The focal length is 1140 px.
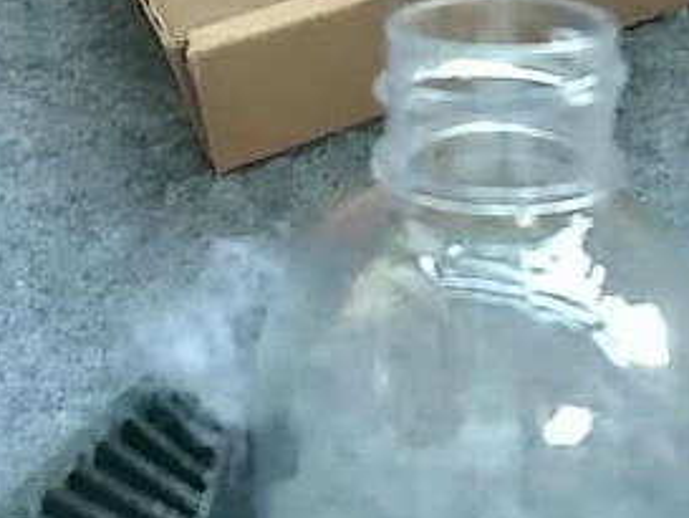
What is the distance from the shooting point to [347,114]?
0.715 ft

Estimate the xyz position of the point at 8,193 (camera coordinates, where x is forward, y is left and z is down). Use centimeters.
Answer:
(22.3, 6.6, -1.3)

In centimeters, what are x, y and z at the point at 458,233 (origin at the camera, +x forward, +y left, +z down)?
(10.4, -1.0, -0.2)

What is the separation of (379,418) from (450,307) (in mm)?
12

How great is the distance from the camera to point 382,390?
0.104 metres

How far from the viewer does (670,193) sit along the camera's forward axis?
216mm

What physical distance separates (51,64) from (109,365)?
70 millimetres

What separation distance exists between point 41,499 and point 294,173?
12.7cm

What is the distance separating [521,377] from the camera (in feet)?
0.333

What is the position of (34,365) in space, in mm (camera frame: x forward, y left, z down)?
(206, 55, 19)

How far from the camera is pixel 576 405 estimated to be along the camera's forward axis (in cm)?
10.1

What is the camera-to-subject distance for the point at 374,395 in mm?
104

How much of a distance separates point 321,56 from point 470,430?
0.110 m

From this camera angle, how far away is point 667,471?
0.102 meters

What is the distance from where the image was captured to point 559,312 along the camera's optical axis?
10.2 cm

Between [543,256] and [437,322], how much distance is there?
0.45 inches

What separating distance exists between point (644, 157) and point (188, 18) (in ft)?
0.324

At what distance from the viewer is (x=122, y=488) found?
0.347 feet
